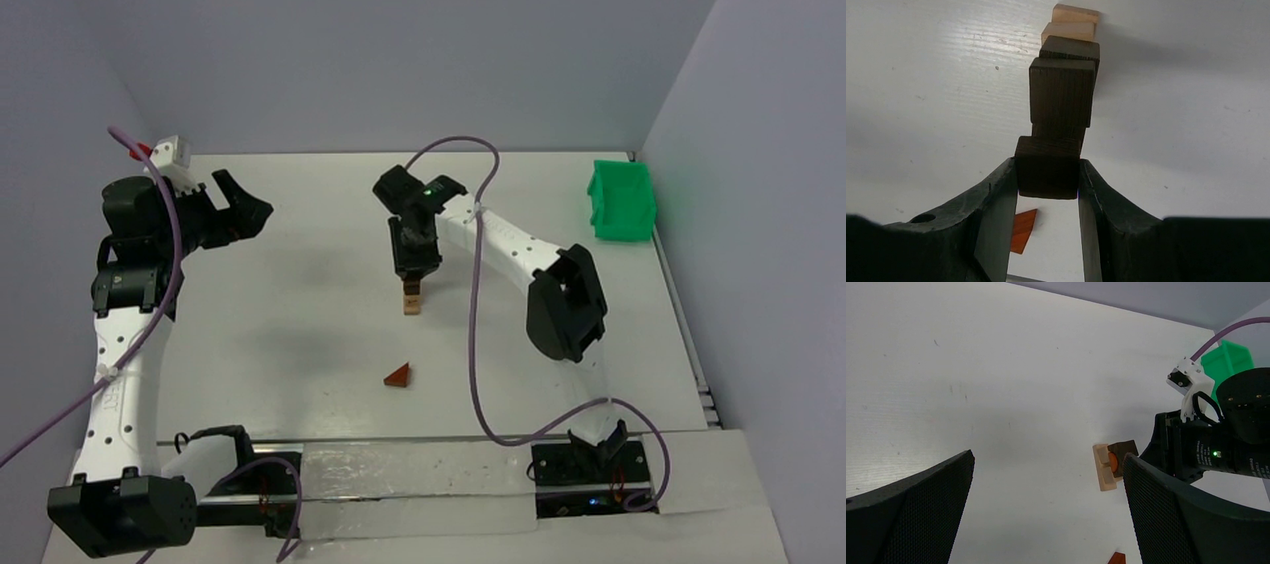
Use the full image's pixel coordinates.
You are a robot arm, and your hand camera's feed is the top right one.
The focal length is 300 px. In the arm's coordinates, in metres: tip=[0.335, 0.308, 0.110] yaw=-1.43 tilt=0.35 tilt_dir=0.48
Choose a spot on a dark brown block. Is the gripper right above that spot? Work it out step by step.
Dark brown block: at (1047, 162)
Going straight down, the gripper lands at: (1048, 165)
Gap right in the picture: about 0.001 m
Gap up in the picture: about 0.008 m
Picture right, in the arm's axes = (cos(yaw), sin(yaw)) = (cos(-1.43), sin(-1.43)) = (0.140, -0.990)
Picture up, in the arm's axes = (-sin(yaw), cos(yaw)) = (0.990, 0.140)
Move = gap right * picture right + gap up * picture up = 0.001 * (0.140, -0.990) + 0.008 * (0.990, 0.140) = (0.008, 0.000) m
New position = tip + move = (0.335, 0.308) + (0.008, 0.000) = (0.343, 0.308) m
Distance to move = sqrt(0.008^2 + 0.000^2) = 0.008 m
Lined up (within 0.02 m)? 0.008 < 0.02, so yes
